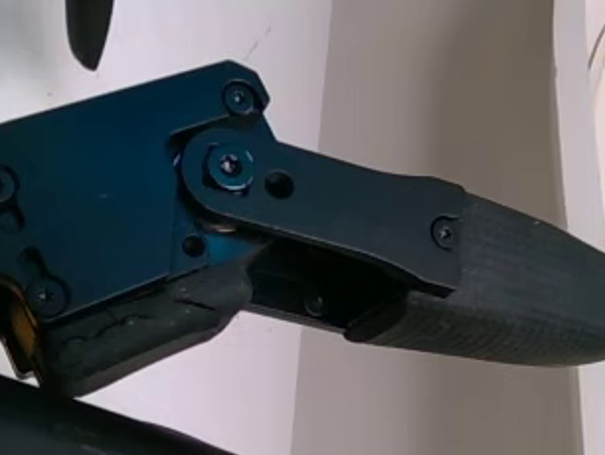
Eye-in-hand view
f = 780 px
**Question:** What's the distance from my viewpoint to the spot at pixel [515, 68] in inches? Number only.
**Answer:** 39.8

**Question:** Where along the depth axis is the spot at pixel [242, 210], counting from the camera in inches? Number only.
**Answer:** 3.5

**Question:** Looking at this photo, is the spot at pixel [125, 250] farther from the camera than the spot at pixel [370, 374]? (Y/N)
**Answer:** N

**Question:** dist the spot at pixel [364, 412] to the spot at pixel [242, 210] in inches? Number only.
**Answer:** 28.4

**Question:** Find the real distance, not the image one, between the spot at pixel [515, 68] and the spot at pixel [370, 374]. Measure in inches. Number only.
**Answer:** 17.9

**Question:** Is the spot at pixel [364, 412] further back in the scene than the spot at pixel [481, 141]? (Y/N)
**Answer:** N

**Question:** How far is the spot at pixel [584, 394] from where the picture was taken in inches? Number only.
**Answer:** 28.4

